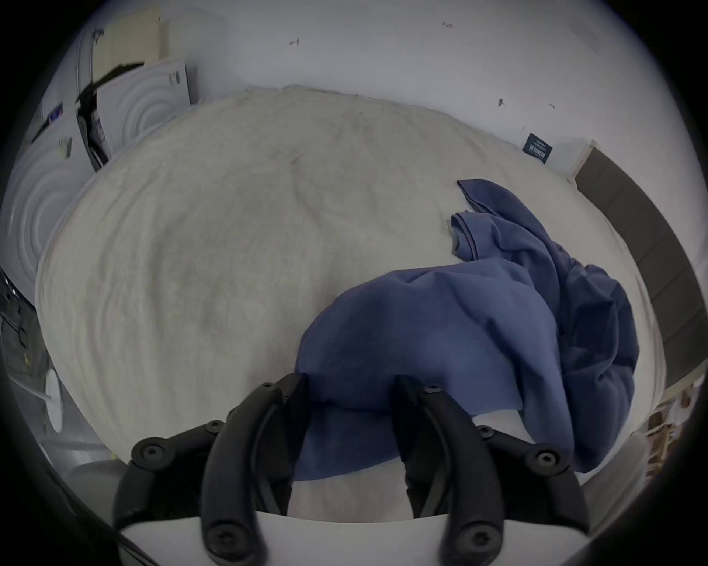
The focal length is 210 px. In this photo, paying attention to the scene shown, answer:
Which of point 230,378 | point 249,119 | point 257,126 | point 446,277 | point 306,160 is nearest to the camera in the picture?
point 230,378

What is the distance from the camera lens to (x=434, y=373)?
0.120 m

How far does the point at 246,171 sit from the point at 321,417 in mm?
248

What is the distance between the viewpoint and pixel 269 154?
0.218 metres

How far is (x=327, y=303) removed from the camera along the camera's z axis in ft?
0.416

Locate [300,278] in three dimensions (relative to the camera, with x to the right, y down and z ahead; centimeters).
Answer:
(-3.5, -0.4, 13.4)

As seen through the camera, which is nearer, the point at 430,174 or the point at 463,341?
the point at 463,341

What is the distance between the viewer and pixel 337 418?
0.111 m

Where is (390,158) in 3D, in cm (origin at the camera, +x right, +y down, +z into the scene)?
(4.6, -16.3, 23.9)

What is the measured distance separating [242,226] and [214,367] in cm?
11.1

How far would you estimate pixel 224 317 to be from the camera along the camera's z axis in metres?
0.113

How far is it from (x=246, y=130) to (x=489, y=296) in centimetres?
41.5

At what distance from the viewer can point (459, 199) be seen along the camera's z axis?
0.212 m

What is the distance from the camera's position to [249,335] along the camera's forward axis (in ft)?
0.360

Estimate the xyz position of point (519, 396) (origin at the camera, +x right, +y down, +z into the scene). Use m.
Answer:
(0.109, 0.075, 0.098)

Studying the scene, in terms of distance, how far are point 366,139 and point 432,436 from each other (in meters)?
0.346

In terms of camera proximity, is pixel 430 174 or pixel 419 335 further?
pixel 430 174

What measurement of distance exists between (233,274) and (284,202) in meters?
0.081

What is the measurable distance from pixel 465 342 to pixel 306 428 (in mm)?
114

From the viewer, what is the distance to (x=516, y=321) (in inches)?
3.94

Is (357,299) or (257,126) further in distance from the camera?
(257,126)

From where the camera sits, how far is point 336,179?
19.7 cm

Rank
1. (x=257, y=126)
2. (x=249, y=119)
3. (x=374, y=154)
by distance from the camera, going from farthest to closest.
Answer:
(x=249, y=119) > (x=257, y=126) > (x=374, y=154)
